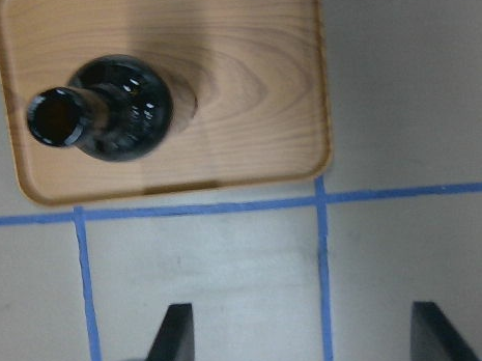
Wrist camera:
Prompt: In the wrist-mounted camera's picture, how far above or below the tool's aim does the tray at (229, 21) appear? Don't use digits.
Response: Up by six inches

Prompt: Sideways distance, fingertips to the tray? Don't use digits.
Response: Left by two inches

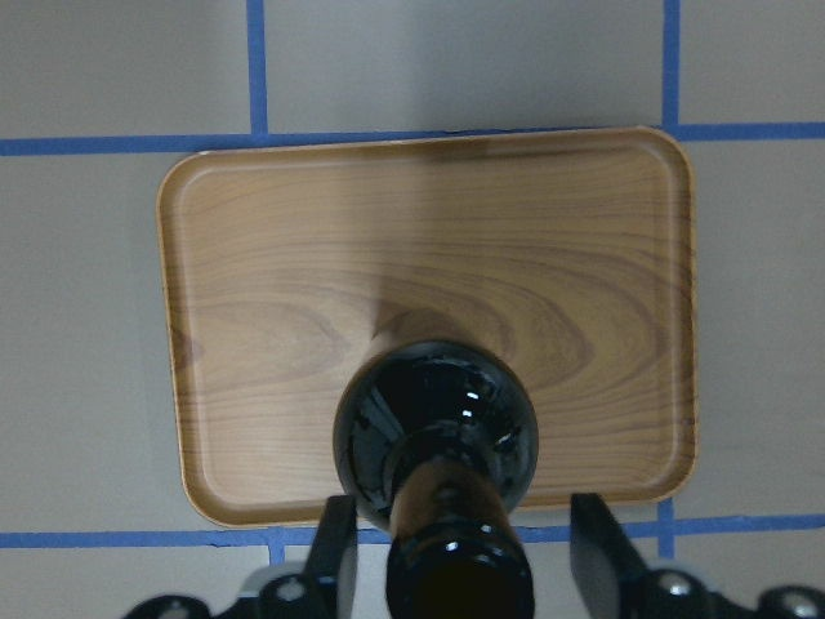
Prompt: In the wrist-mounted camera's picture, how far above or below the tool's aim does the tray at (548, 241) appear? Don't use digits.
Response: Up by three inches

